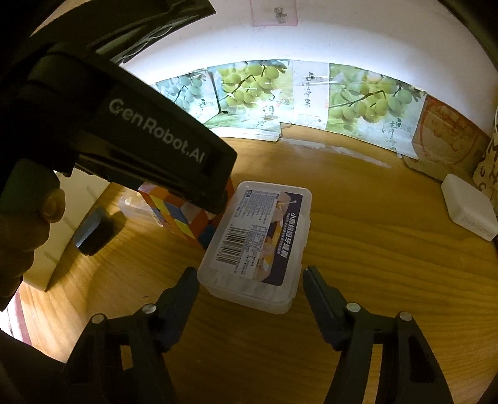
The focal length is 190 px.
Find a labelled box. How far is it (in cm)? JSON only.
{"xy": [258, 236], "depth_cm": 11.8}
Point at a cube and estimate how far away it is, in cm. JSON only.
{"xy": [187, 218], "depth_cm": 12.2}
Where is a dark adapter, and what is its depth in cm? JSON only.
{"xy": [92, 230], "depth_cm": 15.9}
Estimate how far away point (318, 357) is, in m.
0.096
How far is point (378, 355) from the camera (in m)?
0.086
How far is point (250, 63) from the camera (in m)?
0.235
